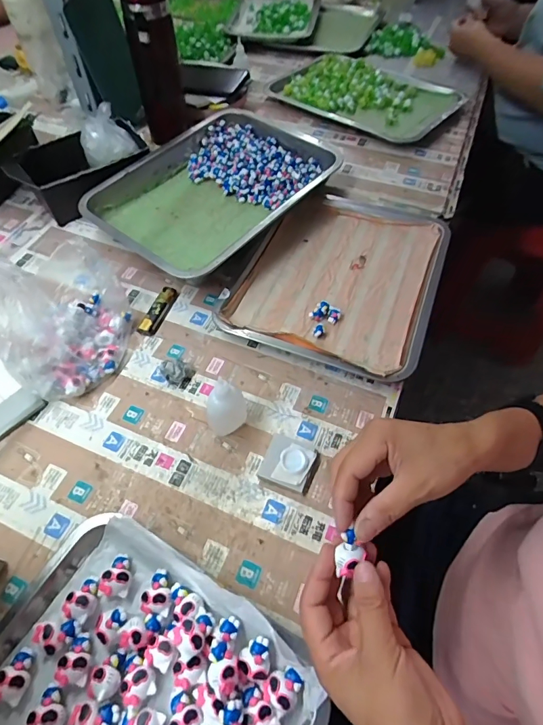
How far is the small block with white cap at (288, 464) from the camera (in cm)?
43.4
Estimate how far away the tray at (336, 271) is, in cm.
58.1
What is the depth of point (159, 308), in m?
0.550
